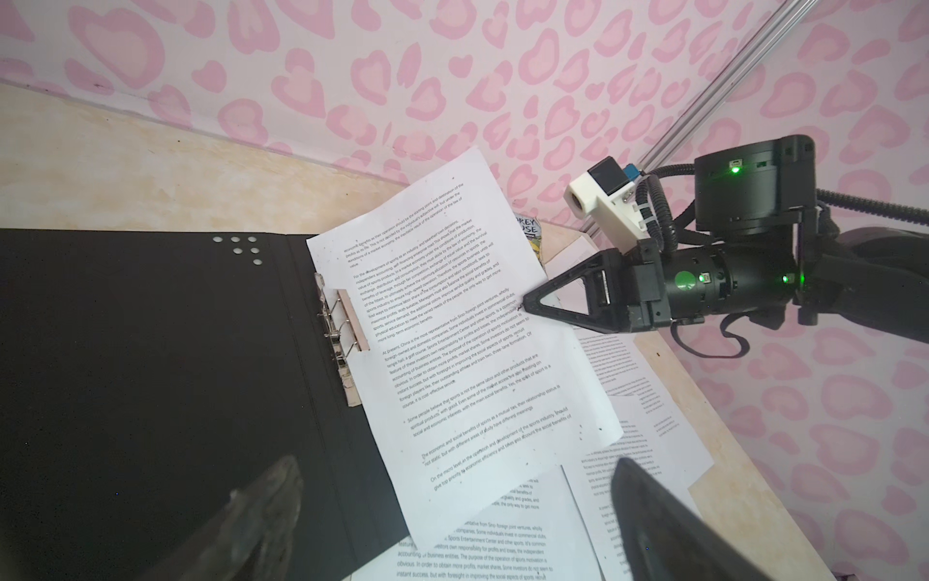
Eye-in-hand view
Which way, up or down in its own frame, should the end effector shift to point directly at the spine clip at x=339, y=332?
Move down.
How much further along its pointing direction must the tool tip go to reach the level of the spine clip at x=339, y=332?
207 millimeters from the fingertips.
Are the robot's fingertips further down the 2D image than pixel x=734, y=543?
No.
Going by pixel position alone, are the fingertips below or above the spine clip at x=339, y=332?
In the image, the fingertips are below the spine clip at x=339, y=332.
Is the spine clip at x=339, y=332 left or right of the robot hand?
left
